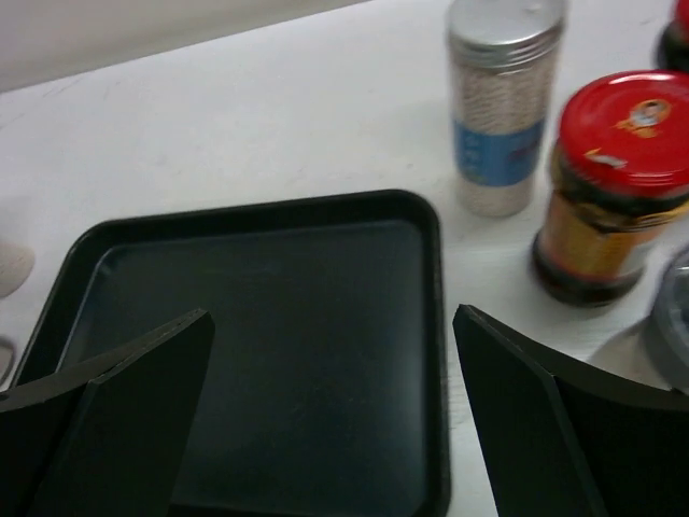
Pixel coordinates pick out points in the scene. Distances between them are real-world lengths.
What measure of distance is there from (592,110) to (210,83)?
0.45 metres

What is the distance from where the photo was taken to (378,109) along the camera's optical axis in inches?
16.17

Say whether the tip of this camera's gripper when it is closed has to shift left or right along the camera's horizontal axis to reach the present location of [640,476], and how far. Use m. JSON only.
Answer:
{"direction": "right", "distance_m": 0.045}

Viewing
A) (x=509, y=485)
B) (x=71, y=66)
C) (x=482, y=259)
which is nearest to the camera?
(x=509, y=485)

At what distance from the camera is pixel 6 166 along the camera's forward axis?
53.8 cm

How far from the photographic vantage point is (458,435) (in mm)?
257

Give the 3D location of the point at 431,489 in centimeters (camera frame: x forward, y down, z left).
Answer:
(24.4, 13.2, -4.9)

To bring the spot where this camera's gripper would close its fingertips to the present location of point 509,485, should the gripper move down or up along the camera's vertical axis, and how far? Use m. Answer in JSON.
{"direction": "down", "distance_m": 0.034}

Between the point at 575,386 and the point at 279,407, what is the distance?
24.7cm

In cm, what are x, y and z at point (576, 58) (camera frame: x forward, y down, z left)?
(37.7, -18.4, -20.8)

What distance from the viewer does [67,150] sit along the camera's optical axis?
0.52 m

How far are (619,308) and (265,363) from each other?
24.3 centimetres

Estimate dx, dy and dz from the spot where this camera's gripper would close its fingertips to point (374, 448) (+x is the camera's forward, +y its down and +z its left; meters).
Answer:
(0.116, 0.098, -0.022)

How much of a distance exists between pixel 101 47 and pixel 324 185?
470mm

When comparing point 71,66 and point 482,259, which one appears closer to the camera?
point 482,259

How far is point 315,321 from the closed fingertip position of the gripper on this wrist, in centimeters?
17.2

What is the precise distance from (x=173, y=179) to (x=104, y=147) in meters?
0.14

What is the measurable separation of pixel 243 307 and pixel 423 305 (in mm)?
143

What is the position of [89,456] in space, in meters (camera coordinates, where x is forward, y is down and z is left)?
(0.079, 0.037, 0.049)

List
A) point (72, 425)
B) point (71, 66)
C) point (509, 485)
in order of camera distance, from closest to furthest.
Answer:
point (72, 425)
point (509, 485)
point (71, 66)

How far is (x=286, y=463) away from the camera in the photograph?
10.80 inches

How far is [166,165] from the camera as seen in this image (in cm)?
45.3

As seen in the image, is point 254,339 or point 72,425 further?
point 254,339

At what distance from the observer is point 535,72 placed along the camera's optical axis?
211 mm

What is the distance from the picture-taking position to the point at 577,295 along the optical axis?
0.26m

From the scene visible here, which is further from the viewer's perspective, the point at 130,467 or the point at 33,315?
the point at 33,315

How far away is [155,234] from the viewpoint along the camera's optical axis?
1.296ft
